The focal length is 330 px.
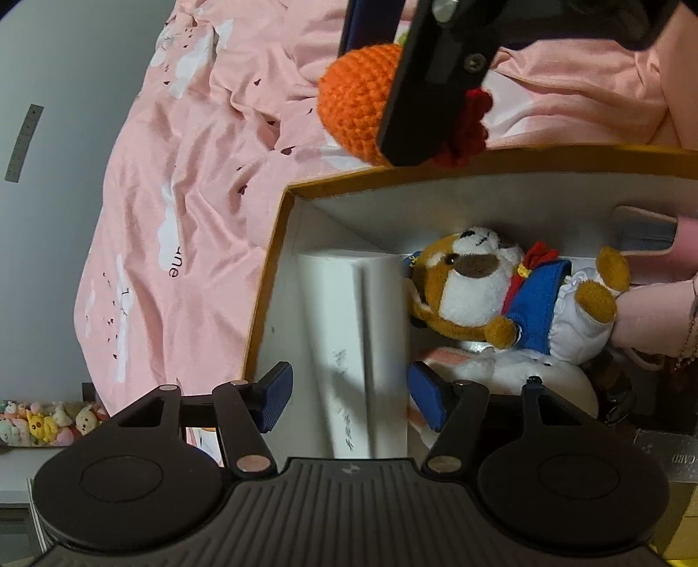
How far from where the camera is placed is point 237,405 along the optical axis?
0.283ft

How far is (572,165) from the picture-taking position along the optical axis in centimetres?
8.7

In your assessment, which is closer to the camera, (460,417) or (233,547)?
(233,547)

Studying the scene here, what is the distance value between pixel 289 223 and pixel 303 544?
13.5 cm

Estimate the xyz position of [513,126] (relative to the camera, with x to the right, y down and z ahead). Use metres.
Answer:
(0.093, -0.095, 0.150)

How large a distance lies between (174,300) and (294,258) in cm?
23.9

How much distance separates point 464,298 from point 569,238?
63 millimetres

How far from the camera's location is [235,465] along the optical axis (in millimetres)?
58

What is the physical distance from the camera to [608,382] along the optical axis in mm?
113

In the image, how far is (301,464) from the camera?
6.0 cm

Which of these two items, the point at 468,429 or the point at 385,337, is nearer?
the point at 468,429

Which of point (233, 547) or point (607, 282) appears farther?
point (607, 282)

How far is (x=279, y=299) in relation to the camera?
14.8cm

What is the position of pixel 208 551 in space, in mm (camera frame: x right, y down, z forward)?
(-22, 40, 35)

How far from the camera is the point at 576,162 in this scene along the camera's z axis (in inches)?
3.37

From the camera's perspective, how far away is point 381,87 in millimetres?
78

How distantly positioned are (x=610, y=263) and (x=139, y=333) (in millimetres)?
461
